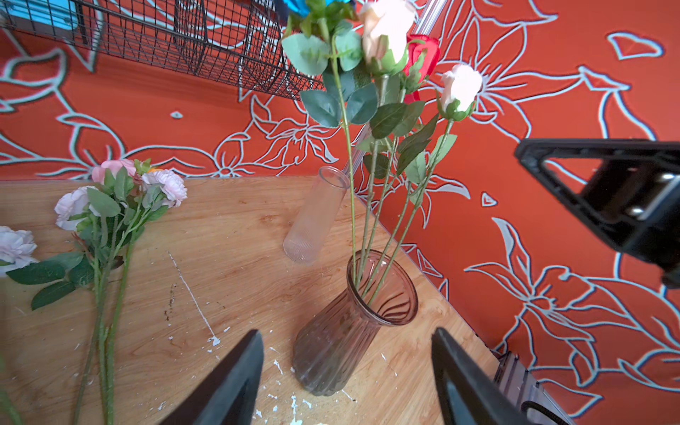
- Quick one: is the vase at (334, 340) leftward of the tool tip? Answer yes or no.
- Yes.
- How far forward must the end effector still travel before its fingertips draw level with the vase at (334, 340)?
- Approx. 144 mm.
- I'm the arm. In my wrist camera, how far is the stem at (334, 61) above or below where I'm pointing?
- Moving 99 mm up aligns it.
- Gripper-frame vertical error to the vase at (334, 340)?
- The gripper's vertical error to the vase at (334, 340), expressed in its own frame, is 203 mm down.
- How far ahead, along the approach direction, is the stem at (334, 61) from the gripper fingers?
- Something like 178 mm.
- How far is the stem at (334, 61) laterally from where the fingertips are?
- 7 mm to the left to line up with the stem at (334, 61).
